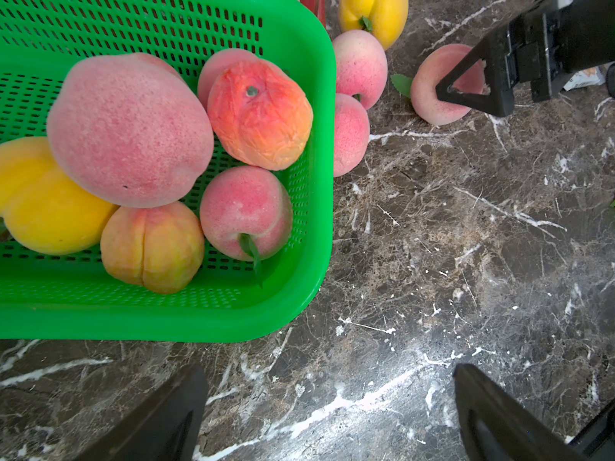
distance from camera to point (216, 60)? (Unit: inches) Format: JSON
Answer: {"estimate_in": 8.8}
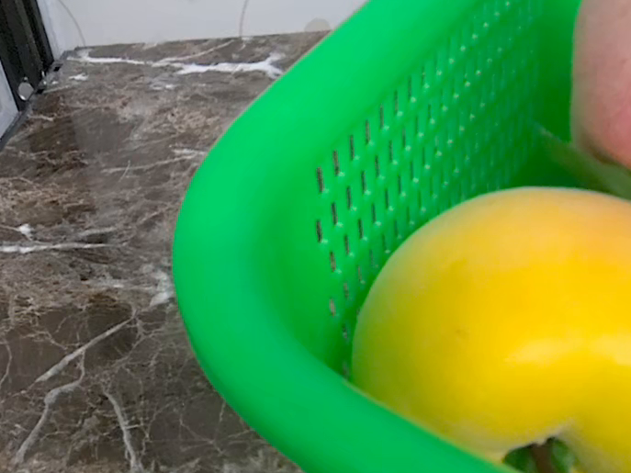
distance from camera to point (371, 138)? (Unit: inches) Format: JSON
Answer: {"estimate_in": 7.2}
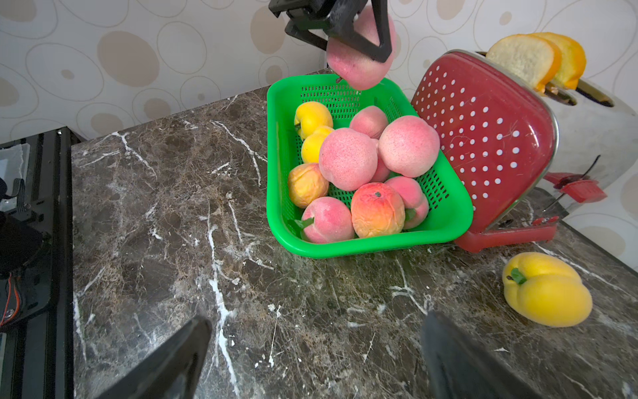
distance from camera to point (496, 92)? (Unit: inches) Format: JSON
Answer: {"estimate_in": 10.6}
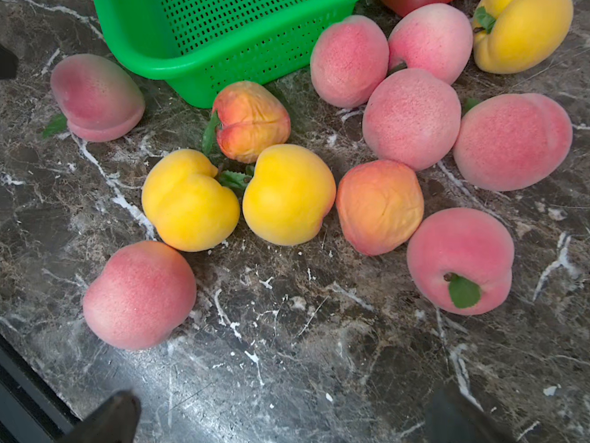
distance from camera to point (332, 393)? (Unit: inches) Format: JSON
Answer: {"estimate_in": 10.2}
